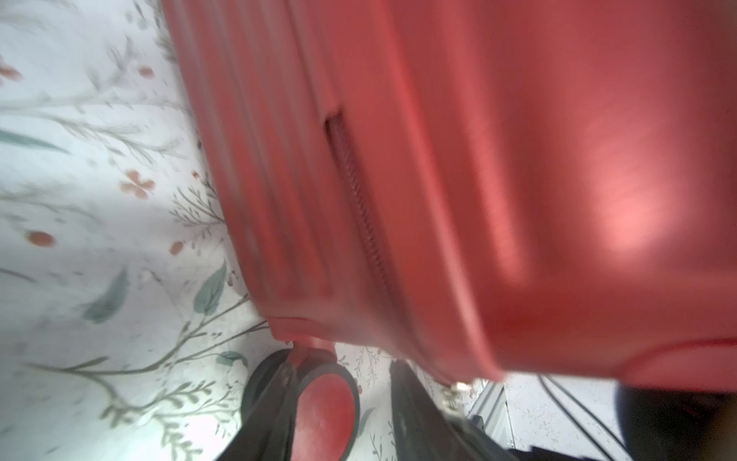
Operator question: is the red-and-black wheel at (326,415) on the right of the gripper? no
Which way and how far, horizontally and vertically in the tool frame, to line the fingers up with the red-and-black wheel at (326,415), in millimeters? left 13 mm, down 58 mm
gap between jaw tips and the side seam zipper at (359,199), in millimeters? 61 mm
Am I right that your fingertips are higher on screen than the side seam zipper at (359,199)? no
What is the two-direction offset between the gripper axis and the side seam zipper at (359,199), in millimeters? right 2 mm, up 59 mm
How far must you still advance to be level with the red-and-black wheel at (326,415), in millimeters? 19 mm
